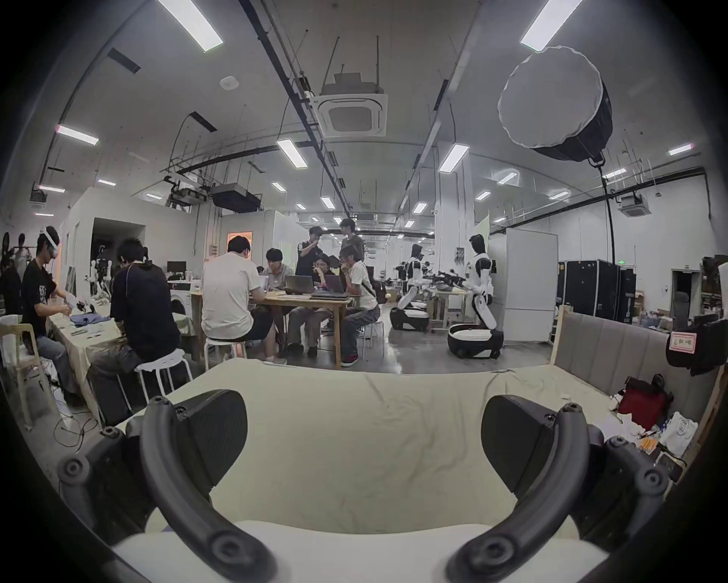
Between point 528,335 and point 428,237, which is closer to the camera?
point 528,335

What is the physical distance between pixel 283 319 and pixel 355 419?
2.147 m

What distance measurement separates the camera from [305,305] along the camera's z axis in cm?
179.8

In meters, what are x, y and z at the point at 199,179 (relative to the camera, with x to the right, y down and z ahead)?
(-5.588, -3.798, 5.233)

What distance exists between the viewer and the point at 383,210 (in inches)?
333.91

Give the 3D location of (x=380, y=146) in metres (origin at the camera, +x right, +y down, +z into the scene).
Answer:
(0.498, -4.536, 5.750)

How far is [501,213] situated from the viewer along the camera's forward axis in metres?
7.250

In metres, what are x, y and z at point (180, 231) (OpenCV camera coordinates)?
(-6.041, -1.982, 5.220)

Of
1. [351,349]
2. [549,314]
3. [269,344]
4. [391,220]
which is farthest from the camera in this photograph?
[391,220]

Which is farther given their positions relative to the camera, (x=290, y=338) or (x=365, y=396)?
(x=290, y=338)

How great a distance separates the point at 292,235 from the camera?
7401 millimetres

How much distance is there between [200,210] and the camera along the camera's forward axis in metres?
5.712

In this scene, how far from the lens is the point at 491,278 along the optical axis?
3.295 m

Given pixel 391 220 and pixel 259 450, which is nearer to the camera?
pixel 259 450

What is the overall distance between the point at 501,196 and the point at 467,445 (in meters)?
8.888

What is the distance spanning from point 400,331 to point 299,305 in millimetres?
2384

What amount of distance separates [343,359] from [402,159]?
6662 millimetres

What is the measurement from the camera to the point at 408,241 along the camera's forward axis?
805.5 centimetres

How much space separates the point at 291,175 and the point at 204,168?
127.26 inches

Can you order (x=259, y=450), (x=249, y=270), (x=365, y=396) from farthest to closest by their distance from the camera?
1. (x=249, y=270)
2. (x=365, y=396)
3. (x=259, y=450)

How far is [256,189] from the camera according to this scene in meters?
6.547

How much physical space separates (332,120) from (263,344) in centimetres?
312.2

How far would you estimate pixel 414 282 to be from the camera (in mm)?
3669
